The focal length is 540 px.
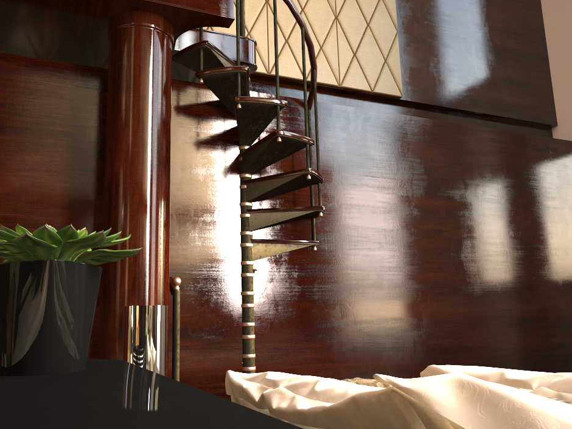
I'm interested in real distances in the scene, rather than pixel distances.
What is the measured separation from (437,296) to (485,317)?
417mm

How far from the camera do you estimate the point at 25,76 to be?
8.83ft

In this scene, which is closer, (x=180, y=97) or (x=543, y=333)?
(x=180, y=97)

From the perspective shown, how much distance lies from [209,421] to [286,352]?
108 inches

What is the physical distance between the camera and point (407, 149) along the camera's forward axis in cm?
365

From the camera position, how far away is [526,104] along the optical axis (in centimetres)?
514

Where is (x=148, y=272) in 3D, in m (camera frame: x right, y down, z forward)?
(-0.61, 0.26, 2.40)

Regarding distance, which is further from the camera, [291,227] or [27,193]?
[291,227]

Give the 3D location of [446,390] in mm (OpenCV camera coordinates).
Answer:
(116, 127, 391)

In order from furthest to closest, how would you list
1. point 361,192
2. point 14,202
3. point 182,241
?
point 361,192
point 182,241
point 14,202

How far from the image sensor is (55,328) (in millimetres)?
694

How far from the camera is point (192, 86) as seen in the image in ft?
10.1

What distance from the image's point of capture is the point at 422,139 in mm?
3726

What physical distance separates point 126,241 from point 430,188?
214cm

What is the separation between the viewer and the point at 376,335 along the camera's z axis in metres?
3.28

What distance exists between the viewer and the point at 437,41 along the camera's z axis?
15.7 ft

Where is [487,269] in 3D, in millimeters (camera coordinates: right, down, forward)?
(1396, 383, 3758)

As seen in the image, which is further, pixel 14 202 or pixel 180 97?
pixel 180 97

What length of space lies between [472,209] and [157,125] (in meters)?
2.33

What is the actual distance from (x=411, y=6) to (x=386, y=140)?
5.95 feet

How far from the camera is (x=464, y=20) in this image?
4.99 metres

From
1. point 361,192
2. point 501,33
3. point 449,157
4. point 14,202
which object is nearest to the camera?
point 14,202

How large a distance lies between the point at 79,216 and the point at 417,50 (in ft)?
10.7
